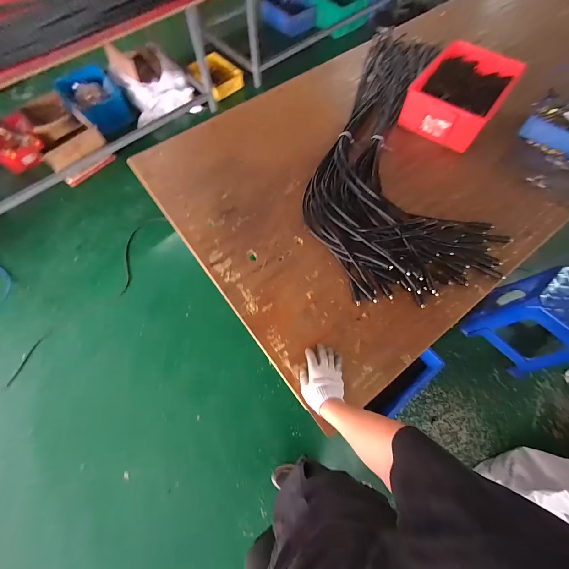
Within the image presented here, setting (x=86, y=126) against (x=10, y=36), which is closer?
(x=10, y=36)

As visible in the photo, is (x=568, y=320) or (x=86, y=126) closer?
(x=568, y=320)

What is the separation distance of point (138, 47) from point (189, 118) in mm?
525

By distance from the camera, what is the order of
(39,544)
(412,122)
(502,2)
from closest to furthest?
(412,122)
(39,544)
(502,2)

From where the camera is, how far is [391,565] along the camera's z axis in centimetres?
21.2

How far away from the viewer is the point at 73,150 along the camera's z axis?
1791 millimetres

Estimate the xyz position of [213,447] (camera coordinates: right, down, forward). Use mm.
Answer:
(-348, 800, 1338)

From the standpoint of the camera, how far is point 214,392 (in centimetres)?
142.3

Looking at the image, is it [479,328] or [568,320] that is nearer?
[568,320]

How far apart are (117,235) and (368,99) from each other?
1.65 metres

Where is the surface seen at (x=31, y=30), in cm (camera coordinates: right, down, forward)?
(-117.2, -118.1, 126.3)

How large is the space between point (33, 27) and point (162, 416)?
1.95 metres

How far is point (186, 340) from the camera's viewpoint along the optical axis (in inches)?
59.96

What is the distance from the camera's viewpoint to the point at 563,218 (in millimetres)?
954

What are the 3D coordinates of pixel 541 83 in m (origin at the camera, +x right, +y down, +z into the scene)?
(1.192, -0.933, 1.262)

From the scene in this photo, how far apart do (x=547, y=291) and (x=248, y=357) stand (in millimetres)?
1432

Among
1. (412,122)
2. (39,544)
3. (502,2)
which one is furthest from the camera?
(502,2)

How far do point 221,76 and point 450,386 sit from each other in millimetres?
2666

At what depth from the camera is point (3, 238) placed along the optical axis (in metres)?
1.74

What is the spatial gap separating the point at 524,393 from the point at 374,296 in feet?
3.80

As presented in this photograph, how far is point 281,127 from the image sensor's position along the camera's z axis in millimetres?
1221

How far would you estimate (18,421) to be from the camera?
1400 millimetres

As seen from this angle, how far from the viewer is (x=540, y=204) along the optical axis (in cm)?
99.7
